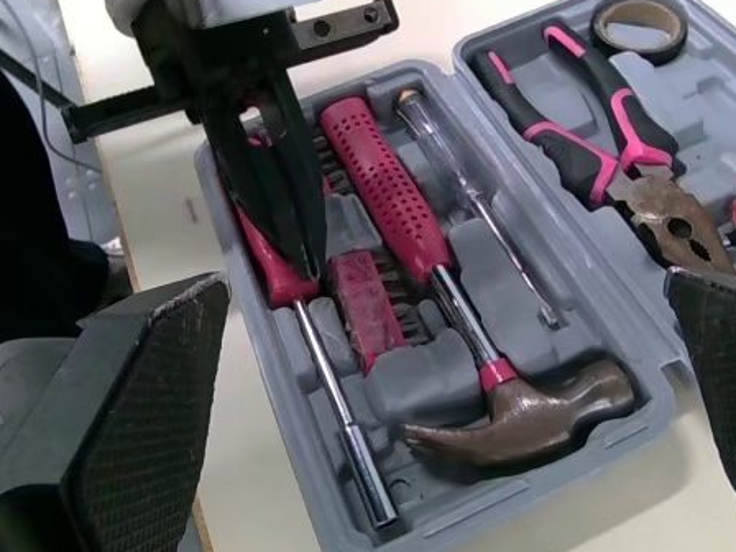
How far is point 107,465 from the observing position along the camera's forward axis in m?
0.063

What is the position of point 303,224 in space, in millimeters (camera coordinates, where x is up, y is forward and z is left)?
(19, 234, 24)

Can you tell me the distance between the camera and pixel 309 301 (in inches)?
9.76

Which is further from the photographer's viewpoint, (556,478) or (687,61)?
(687,61)

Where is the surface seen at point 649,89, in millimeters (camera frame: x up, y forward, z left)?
(82, 273, -124)

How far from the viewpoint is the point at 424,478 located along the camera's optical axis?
20.5 cm

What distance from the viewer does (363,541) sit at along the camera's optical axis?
0.643ft

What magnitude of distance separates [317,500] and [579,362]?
97 millimetres

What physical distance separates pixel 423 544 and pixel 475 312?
0.265 ft

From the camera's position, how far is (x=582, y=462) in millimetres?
195

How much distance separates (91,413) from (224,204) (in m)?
0.222

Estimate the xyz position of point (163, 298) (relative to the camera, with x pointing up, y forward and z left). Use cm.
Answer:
(-0.3, 8.4, 2.7)

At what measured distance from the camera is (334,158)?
0.290 meters

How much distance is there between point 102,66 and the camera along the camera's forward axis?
37.3 centimetres

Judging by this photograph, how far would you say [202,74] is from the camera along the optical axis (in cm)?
20.1

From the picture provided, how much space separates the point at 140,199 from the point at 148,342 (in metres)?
0.257

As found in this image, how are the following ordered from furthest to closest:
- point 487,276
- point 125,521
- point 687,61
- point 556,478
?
point 687,61
point 487,276
point 556,478
point 125,521

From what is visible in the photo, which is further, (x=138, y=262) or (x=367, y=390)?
(x=138, y=262)

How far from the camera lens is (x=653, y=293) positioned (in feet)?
0.727

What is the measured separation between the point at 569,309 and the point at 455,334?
41 millimetres

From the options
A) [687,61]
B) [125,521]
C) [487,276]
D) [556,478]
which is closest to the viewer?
[125,521]

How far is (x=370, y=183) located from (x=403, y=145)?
0.029 meters

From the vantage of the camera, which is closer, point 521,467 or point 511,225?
point 521,467
